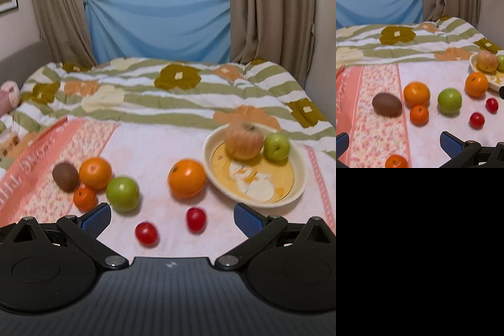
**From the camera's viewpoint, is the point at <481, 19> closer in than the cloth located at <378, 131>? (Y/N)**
N

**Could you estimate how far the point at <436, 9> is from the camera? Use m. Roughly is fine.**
~1.26 meters

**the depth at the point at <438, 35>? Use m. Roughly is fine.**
~1.09 meters

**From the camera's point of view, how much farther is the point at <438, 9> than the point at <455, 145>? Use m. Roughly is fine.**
~1.15 meters

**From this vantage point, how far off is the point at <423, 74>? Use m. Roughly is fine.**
~0.42 meters

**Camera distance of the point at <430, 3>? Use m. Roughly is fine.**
~1.29 meters

